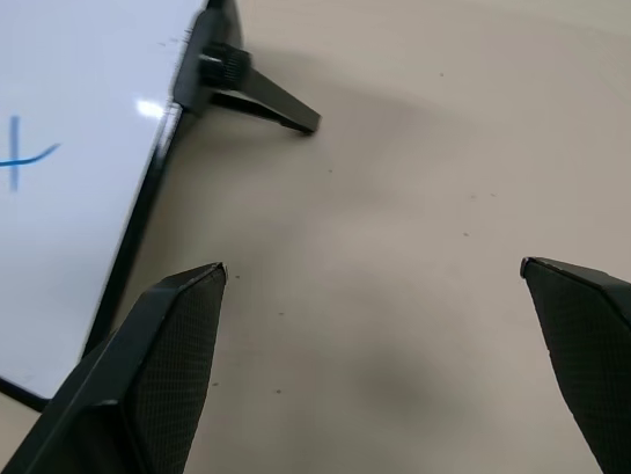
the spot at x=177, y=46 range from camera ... 14.9 centimetres
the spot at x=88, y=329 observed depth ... 14.9 centimetres
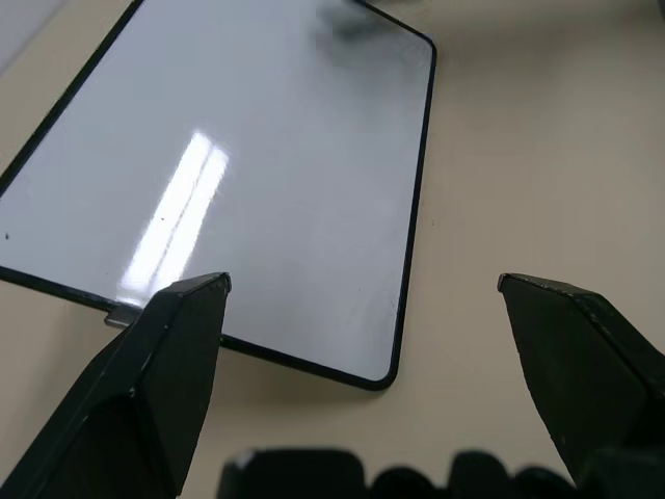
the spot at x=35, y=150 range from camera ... 15.5 centimetres
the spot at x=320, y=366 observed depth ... 16.9 centimetres
